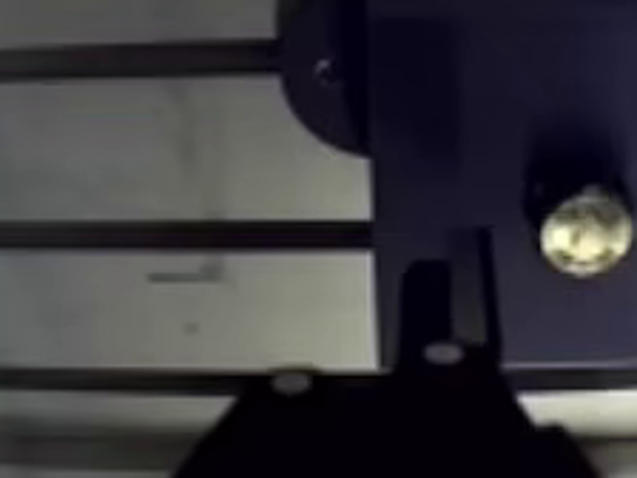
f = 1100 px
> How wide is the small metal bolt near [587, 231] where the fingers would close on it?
1.6 cm wide.
